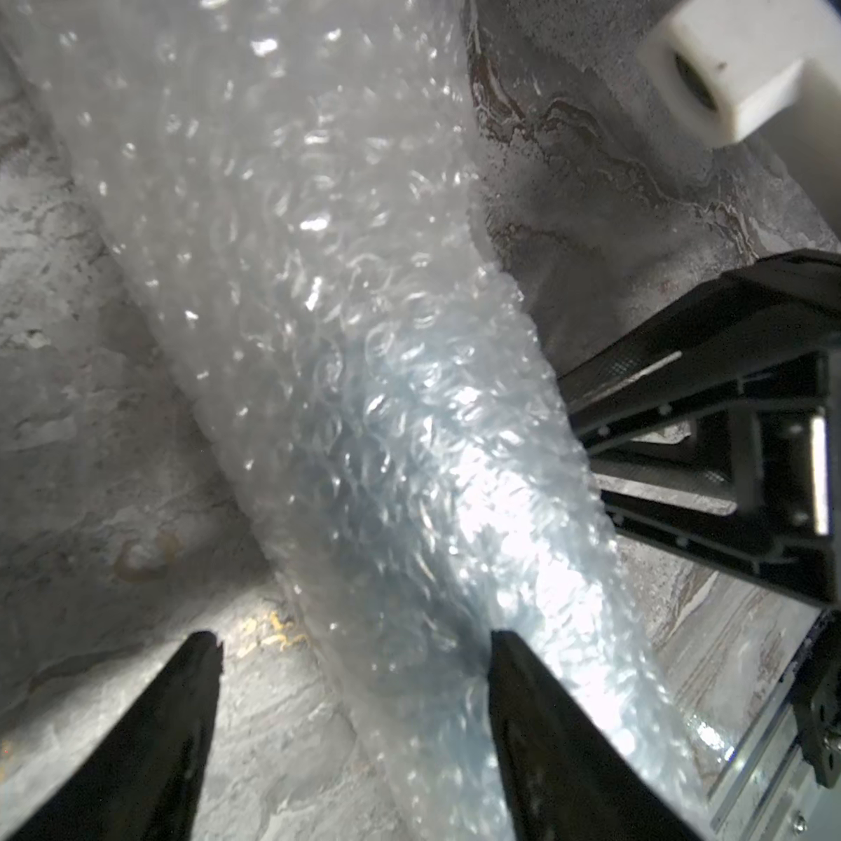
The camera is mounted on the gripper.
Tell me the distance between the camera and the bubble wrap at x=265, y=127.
8.0 centimetres
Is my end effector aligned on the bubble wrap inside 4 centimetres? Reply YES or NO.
NO
